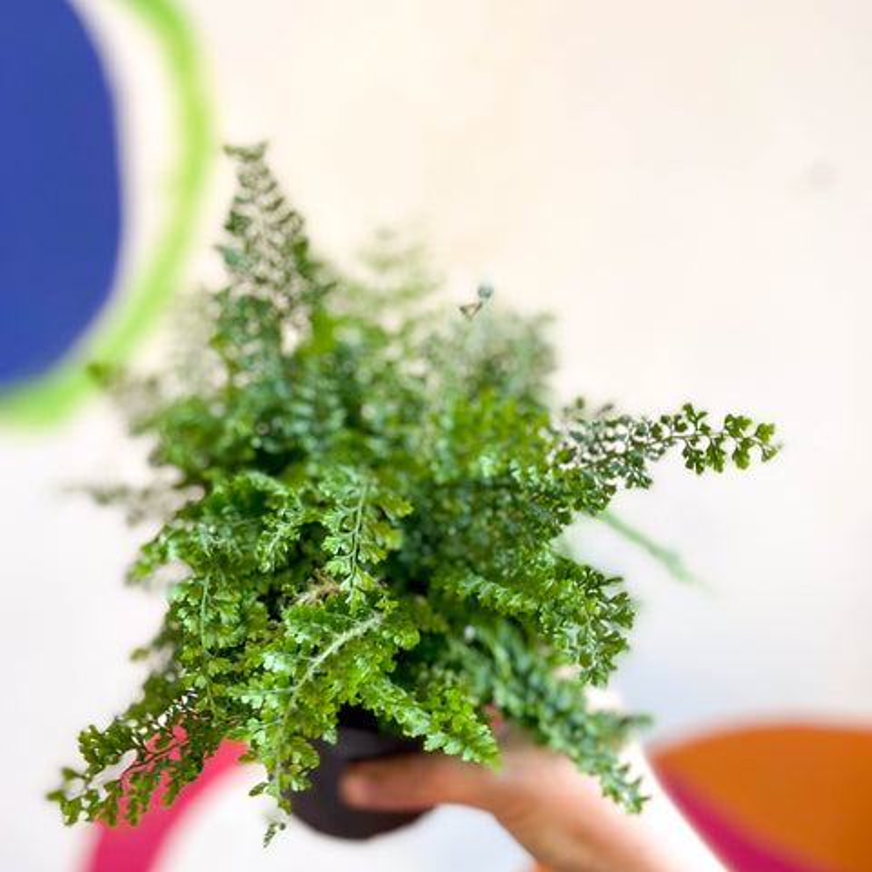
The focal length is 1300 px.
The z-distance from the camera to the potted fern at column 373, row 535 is 59.5 centimetres.
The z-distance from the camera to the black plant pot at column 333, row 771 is 69.3 centimetres.
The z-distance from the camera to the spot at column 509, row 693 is 66.3 centimetres.
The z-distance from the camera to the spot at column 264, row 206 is 64.5 centimetres.
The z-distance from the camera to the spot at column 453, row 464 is 64.2 centimetres.
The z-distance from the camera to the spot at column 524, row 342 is 73.1 centimetres.
